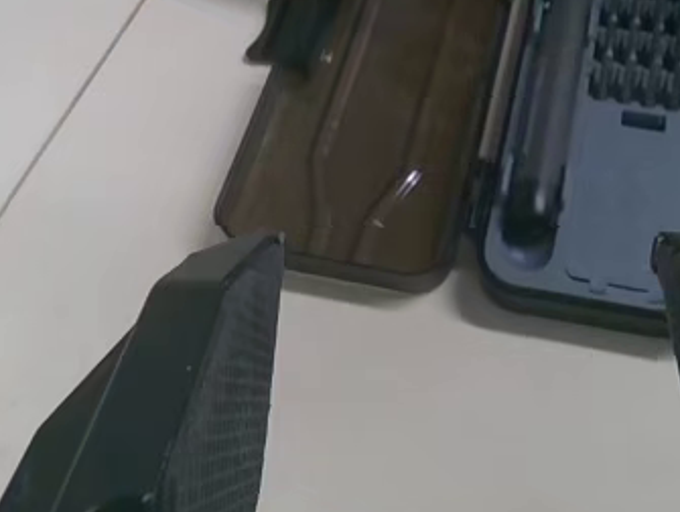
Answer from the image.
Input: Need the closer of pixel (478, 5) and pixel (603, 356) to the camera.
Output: Pixel (603, 356)
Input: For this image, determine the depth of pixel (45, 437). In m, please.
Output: 0.068 metres
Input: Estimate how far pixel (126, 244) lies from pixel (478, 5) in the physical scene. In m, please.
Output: 0.153 metres
